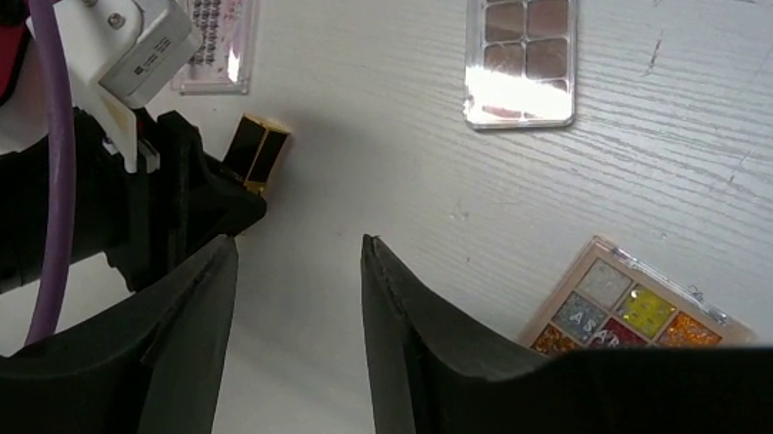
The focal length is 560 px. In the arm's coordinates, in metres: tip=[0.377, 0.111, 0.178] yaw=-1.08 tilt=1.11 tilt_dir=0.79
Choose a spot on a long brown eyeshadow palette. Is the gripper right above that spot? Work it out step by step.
Long brown eyeshadow palette: at (519, 74)
Spot straight below the gripper: (471, 258)
Error right in the picture: about 0.029 m
Error up in the picture: about 0.092 m
Picture right, in the arm's axes = (cos(yaw), sin(yaw)) = (cos(-1.08), sin(-1.08)) = (0.471, -0.882)
Picture up, in the arm's axes = (-sin(yaw), cos(yaw)) = (0.882, 0.471)
Move = error right * picture right + error up * picture up = 0.029 * (0.471, -0.882) + 0.092 * (0.882, 0.471) = (0.095, 0.018) m
Goal = tip + move = (0.377, 0.111) + (0.095, 0.018) = (0.472, 0.129) m
Length of the move = sqrt(0.095^2 + 0.018^2) = 0.097 m
Lined up (within 0.02 m)? 0.097 >= 0.02, so no
